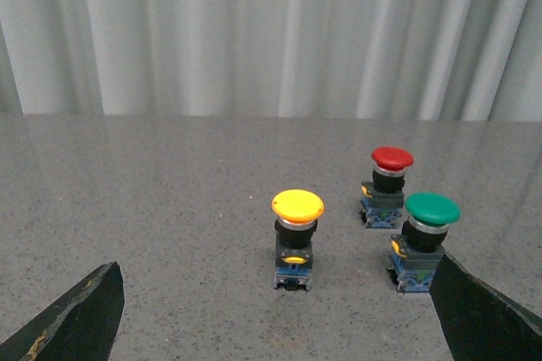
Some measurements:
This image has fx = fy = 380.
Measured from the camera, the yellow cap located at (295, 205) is 27.9 centimeters away.
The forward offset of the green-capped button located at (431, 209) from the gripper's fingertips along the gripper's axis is 15.3 centimeters.
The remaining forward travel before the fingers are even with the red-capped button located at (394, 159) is 24.2 centimeters.
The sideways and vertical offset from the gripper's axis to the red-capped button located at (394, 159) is 13.8 centimeters right and 8.1 centimeters down.
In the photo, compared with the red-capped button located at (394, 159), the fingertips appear lower.
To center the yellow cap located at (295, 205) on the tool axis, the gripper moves 3.4 centimeters right and 7.9 centimeters down.
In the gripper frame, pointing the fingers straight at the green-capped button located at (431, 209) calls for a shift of 13.2 centimeters right and 7.9 centimeters down.
